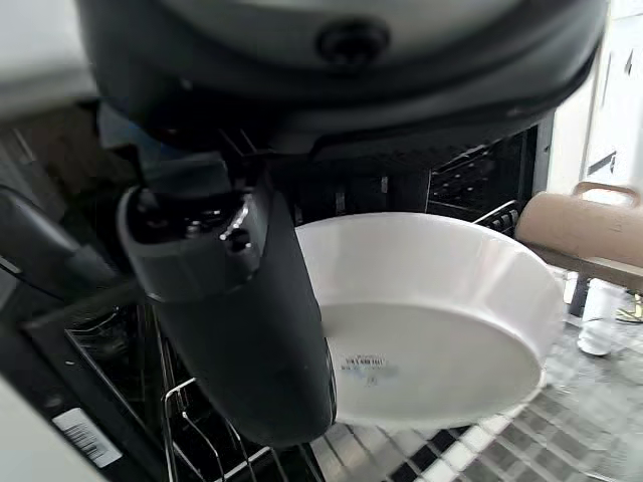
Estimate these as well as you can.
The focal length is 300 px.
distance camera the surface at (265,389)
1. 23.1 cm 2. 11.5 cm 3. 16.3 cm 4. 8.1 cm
4
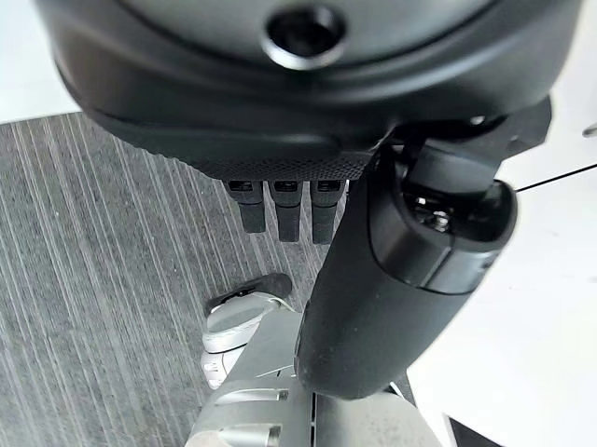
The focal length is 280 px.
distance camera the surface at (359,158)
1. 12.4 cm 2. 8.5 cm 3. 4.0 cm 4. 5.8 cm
2
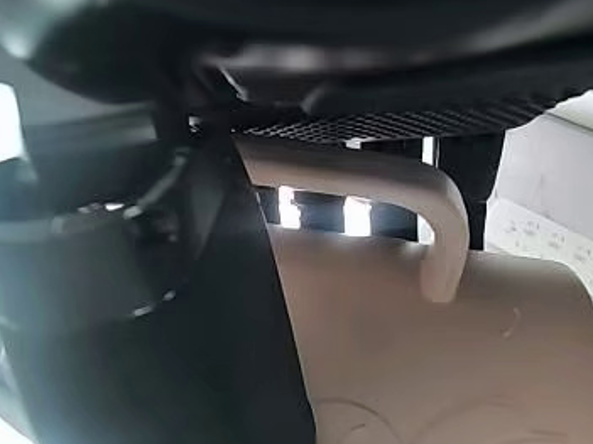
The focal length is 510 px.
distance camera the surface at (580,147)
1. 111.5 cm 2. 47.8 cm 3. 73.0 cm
3
